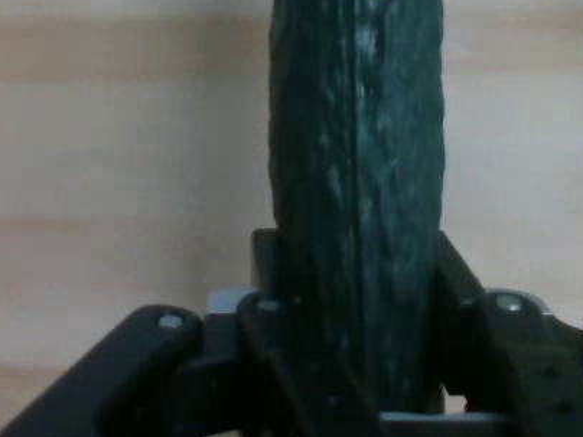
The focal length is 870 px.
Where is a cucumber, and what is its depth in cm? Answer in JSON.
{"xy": [360, 107], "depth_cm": 14.9}
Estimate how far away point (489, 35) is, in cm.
28.9
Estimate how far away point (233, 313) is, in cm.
14.3
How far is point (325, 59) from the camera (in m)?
0.150
